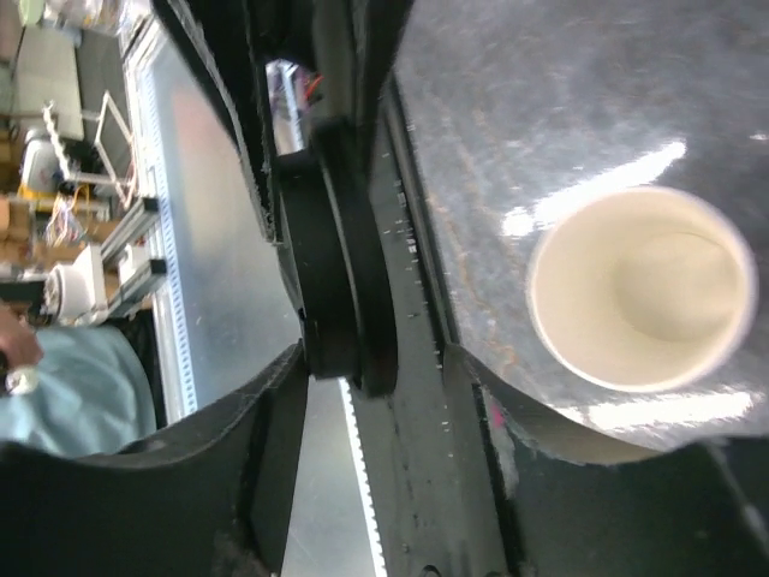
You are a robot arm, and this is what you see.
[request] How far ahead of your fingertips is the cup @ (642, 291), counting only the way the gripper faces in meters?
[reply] About 0.098 m
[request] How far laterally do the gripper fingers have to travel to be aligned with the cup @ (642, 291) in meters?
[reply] 0.158 m right
